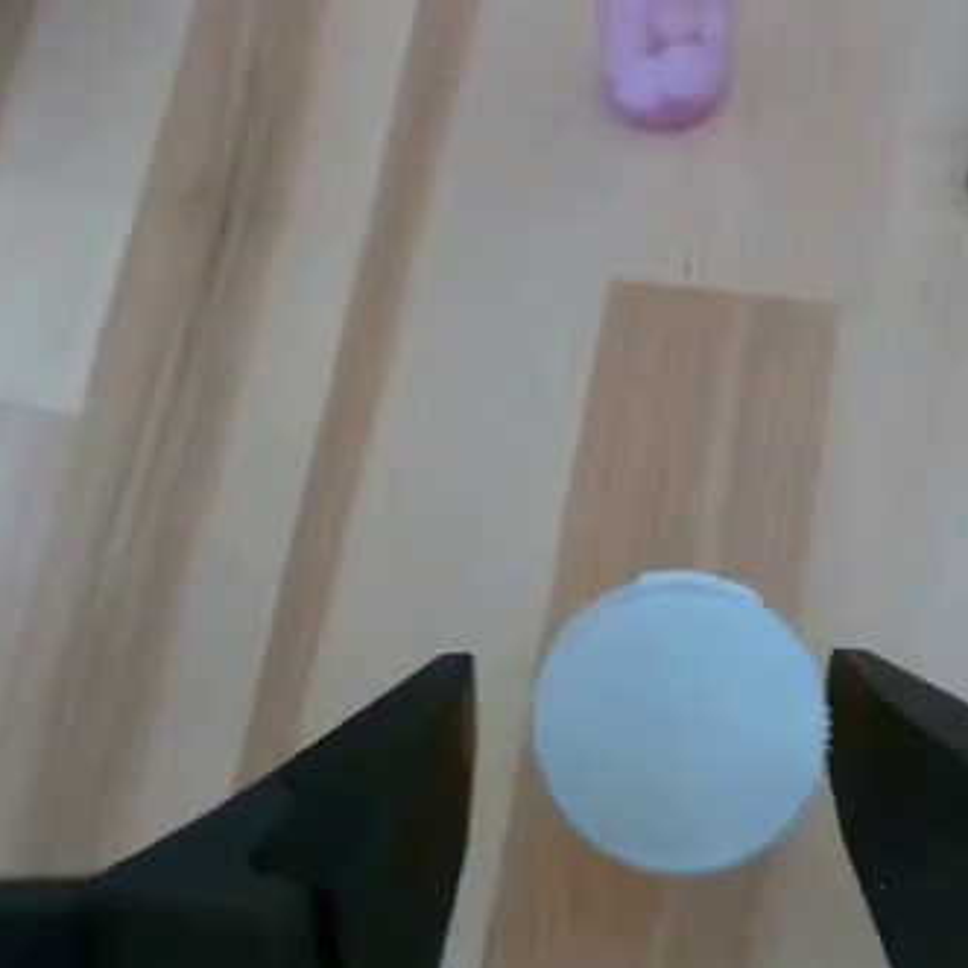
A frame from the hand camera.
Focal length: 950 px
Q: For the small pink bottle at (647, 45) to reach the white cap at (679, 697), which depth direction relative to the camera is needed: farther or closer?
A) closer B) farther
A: A)
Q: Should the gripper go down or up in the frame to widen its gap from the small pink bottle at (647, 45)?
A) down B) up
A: A)
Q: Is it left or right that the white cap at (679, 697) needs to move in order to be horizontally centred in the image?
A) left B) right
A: A)
